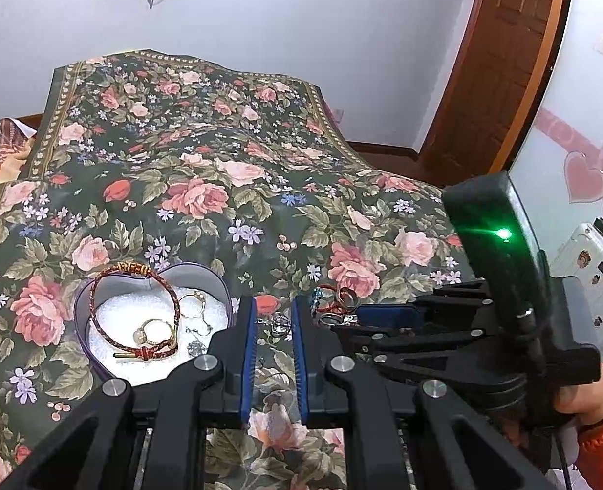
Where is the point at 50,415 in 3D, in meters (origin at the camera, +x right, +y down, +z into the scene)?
(-0.141, 0.102, 0.105)

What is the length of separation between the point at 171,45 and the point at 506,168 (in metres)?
1.640

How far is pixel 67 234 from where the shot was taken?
0.663 ft

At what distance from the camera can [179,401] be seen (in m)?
0.062

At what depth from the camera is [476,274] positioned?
114 millimetres

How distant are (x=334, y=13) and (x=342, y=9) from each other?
57 mm

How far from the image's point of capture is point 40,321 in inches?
5.61

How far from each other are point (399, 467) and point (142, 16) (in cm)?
156.1

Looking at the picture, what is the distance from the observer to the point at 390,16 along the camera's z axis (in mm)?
1396

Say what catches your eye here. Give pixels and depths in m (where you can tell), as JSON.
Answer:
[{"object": "red braided bracelet", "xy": [129, 287]}, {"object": "purple heart-shaped box", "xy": [82, 316], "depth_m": 0.141}, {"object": "wooden door", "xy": [500, 62], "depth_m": 1.337}, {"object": "white suitcase", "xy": [593, 277]}]

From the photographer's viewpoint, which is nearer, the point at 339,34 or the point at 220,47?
the point at 220,47

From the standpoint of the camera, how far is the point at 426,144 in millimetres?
2152

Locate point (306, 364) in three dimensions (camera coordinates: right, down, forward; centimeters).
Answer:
(0.2, 3.4, 8.2)

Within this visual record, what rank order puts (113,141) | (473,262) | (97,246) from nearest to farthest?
(473,262), (97,246), (113,141)

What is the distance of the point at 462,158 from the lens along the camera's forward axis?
181.9 centimetres

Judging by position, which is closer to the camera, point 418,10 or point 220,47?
point 220,47

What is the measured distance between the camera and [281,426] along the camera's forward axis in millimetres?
158

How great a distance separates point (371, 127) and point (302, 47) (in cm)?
82.0
